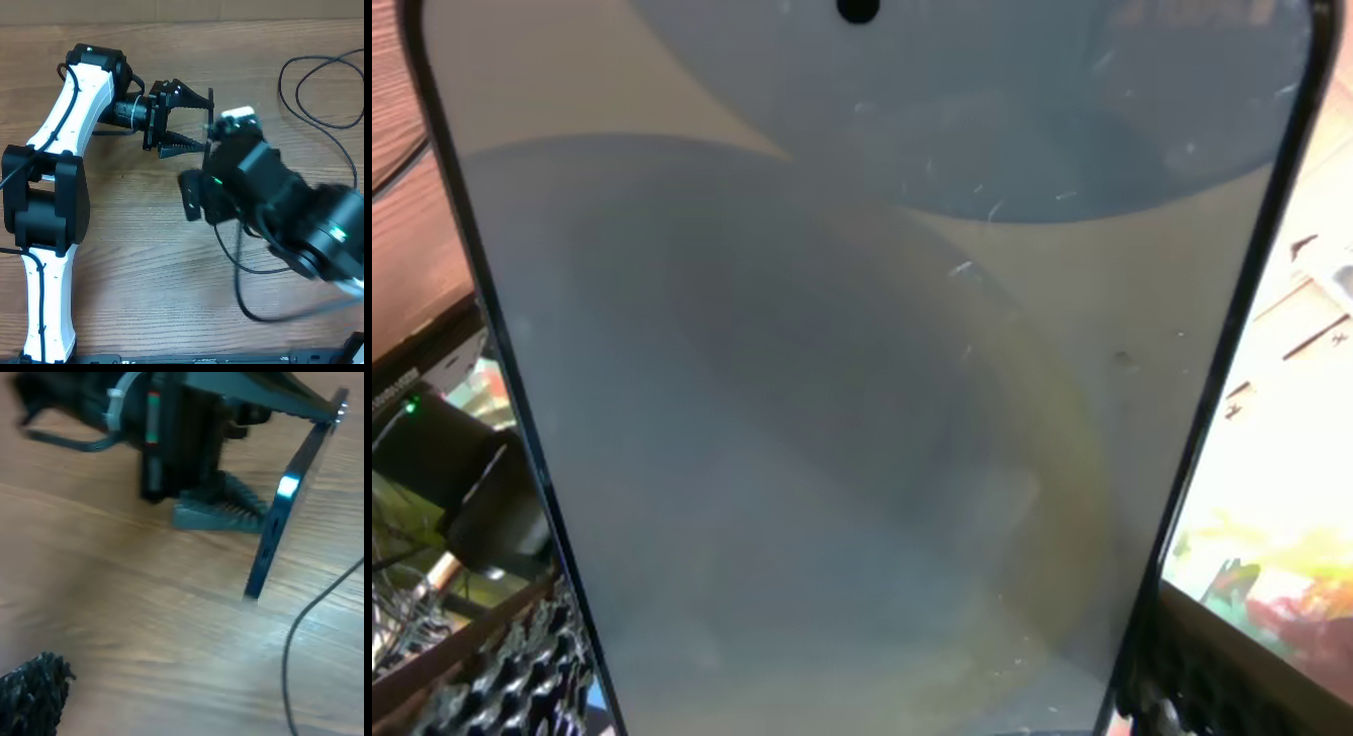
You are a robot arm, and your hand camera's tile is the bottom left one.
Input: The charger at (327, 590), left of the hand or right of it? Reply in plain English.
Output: To line up with the charger at (327, 590), the gripper must shift right.
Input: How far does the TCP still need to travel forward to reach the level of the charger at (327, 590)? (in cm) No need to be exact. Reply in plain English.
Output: Ignoring sideways offset, the charger at (327, 590) is ahead of the fingertips along the gripper's pointing direction by 26 cm.
